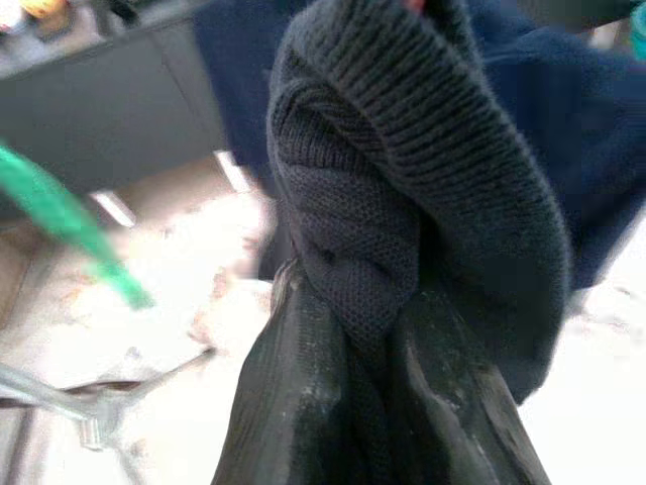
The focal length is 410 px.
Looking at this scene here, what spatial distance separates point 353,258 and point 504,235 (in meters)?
0.024

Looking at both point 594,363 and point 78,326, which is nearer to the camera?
point 594,363

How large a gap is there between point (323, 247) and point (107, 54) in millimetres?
955

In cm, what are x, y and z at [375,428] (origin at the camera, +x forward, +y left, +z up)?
(6.5, -0.8, -3.0)

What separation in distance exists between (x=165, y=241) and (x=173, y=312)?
26.4cm

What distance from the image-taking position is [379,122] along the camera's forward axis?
58 mm

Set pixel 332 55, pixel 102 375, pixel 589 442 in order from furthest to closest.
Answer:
pixel 102 375 > pixel 589 442 > pixel 332 55

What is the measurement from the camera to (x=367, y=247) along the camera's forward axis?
65 mm

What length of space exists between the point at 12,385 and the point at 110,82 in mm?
638

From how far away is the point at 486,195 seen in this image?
6.0 cm

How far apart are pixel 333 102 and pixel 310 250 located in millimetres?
24

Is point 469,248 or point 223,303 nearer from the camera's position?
point 469,248

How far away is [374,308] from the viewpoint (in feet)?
0.208

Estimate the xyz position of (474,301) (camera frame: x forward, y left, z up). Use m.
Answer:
(0.080, -0.029, -0.012)

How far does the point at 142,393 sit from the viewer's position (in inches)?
27.16

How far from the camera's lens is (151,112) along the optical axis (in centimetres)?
91.1

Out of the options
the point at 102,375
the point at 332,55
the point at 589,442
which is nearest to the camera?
the point at 332,55

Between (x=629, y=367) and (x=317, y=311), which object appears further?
(x=629, y=367)

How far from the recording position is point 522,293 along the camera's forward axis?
77 mm

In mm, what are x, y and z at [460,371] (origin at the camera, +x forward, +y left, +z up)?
(57, -19, -18)

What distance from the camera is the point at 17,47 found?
89.6cm

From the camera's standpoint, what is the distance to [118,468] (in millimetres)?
806
